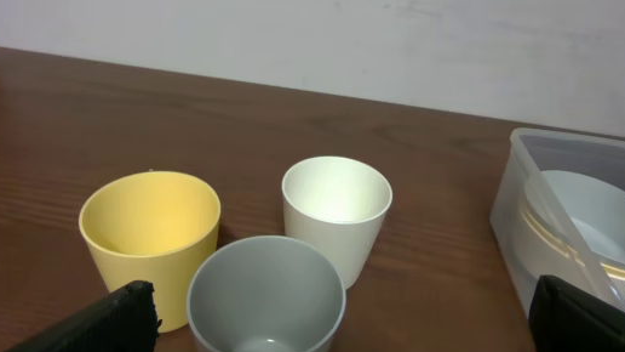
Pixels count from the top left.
Suppose the frame gets spun around a half turn. Would the yellow cup near [152, 214] then be to the right or left of the grey cup near [267, 293]?
[1] right [2] left
Answer: 1
Of the grey cup near [267, 293] or the yellow cup near [152, 214], which would a right-moving sweep hit last?
[1] the grey cup [2] the yellow cup
Answer: 1
If this image were a map with north pointing up, which of the yellow cup near [152, 214] or the grey cup near [267, 293] would lie further north?
[1] the yellow cup [2] the grey cup
Answer: 1
